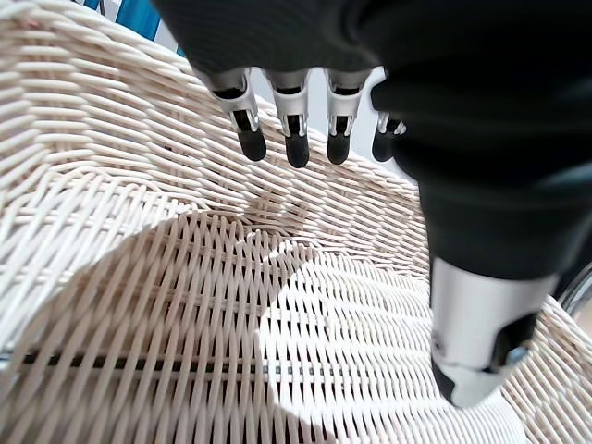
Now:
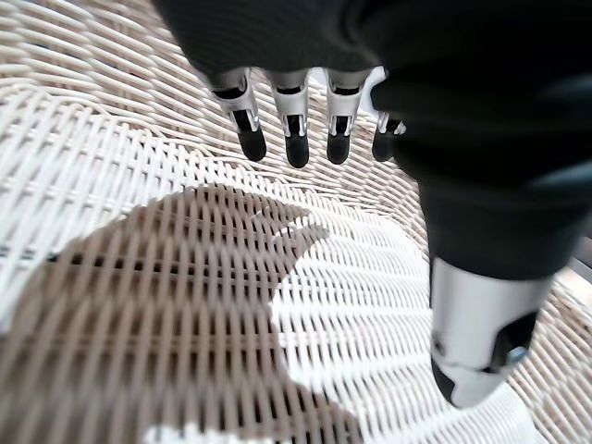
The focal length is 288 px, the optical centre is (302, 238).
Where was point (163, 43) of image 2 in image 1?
[215, 128]
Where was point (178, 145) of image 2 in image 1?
[220, 217]
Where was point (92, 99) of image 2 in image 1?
[146, 178]
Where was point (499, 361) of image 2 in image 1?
on the gripper
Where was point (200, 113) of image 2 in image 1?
[243, 186]
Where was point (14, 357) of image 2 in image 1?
out of view
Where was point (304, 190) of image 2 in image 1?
[338, 253]
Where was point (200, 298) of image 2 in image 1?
[233, 400]
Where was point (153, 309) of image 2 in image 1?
[186, 418]
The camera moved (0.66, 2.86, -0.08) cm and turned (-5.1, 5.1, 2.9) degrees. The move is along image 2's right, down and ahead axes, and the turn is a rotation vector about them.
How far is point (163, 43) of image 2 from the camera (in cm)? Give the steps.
In image 1: (215, 128)
Lens distortion: small
Without the rotation = (215, 128) rotated by (5.1, -5.1, -2.9) degrees = (175, 99)
Disparity in y = 99 - 43 = 56 px
Pixels from centre = 99 - 238 = -139 px
Depth = (focal length * move down - pixels from centre * move ahead) / disparity = (288 * 2.86 - (-139) * (-0.08)) / 56 = (823.68 - 11.12) / 56 = 812.56 / 56 = 14.5 cm
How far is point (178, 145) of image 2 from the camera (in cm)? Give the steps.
In image 1: (220, 217)
Lens distortion: small
Without the rotation = (220, 217) rotated by (5.1, -5.1, -2.9) degrees = (189, 195)
Disparity in y = 195 - 145 = 50 px
Pixels from centre = 195 - 238 = -43 px
Depth = (focal length * move down - pixels from centre * move ahead) / disparity = (288 * 2.86 - (-43) * (-0.08)) / 50 = (823.68 - 3.44) / 50 = 820.24 / 50 = 16.4 cm
